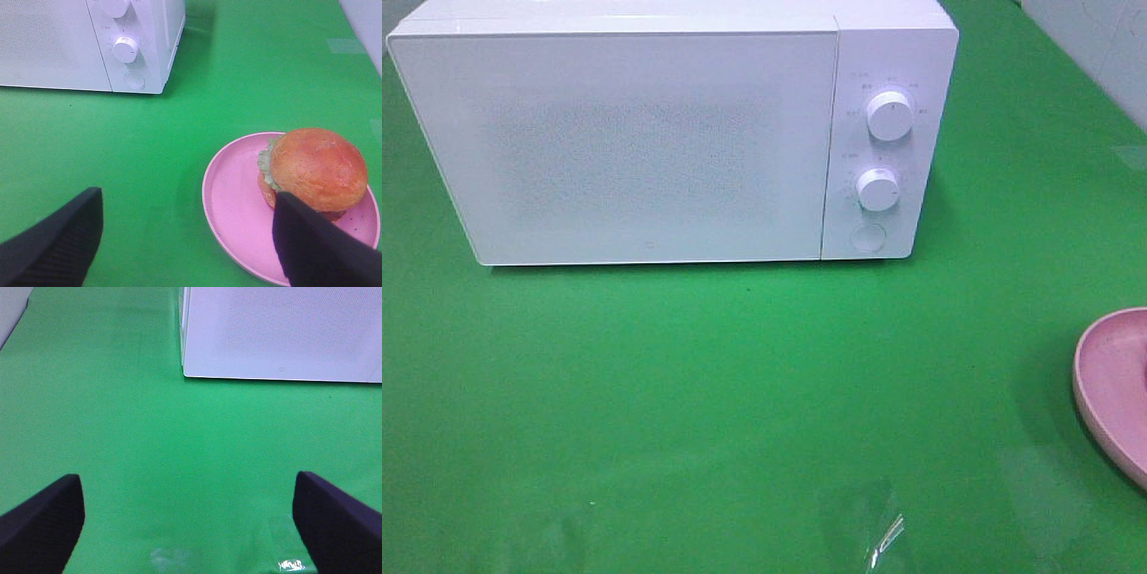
In image terms, is the pink plate near <236, 198> left of the end effector?
A: No B: Yes
-> A
From the fingertips, how far forward (along the gripper axis) is the burger near <316, 168>?
A: 0.09 m B: 0.30 m C: 0.17 m D: 0.54 m
-> C
Figure out whether the burger near <316, 168> lies left or right of the hand.
A: left B: right
-> B
